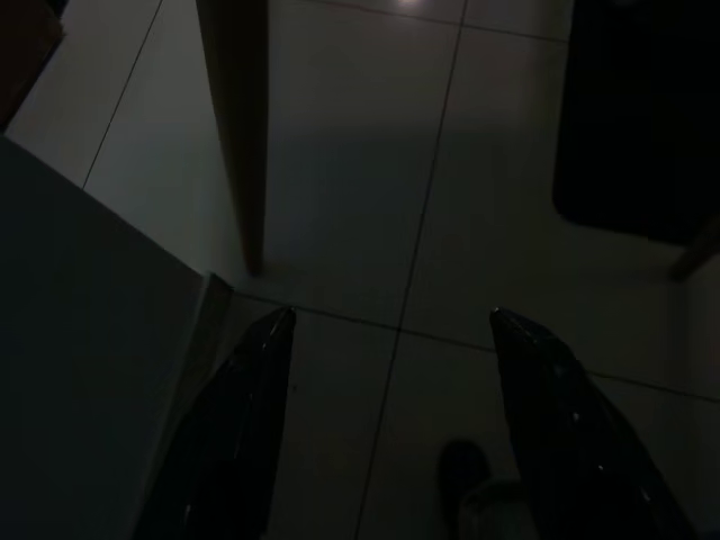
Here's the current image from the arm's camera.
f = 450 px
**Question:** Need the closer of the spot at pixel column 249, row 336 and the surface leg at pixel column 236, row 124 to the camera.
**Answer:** The spot at pixel column 249, row 336

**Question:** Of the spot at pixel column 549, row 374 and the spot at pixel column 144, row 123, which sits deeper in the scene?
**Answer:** The spot at pixel column 144, row 123

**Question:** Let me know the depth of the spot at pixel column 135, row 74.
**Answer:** 87.5 cm

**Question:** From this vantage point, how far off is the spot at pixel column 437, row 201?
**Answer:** 78.1 cm

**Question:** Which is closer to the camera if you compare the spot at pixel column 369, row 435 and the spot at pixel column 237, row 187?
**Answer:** The spot at pixel column 237, row 187

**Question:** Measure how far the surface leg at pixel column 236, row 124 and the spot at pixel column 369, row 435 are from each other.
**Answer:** 48.0 cm

